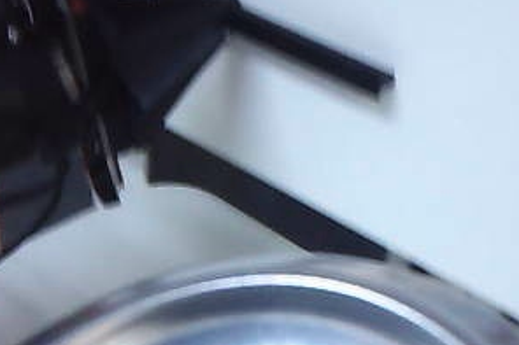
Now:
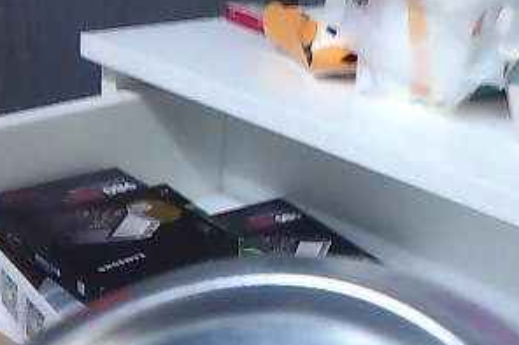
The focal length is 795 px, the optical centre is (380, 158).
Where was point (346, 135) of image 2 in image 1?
out of view
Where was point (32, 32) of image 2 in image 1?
out of view
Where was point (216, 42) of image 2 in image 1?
out of view
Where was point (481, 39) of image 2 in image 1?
out of view
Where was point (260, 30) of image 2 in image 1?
out of view
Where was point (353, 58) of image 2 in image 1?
out of view
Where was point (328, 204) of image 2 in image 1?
out of view
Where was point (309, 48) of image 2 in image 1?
out of view
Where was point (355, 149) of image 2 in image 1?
out of view
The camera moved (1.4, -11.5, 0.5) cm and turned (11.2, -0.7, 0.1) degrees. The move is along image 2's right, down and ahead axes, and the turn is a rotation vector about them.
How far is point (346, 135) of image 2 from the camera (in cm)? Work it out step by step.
In image 1: out of view, so can't triangulate
Depth by eye ≈ 49.2 cm
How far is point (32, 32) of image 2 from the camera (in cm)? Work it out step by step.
In image 1: out of view, so can't triangulate
Depth by eye ≈ 125.3 cm
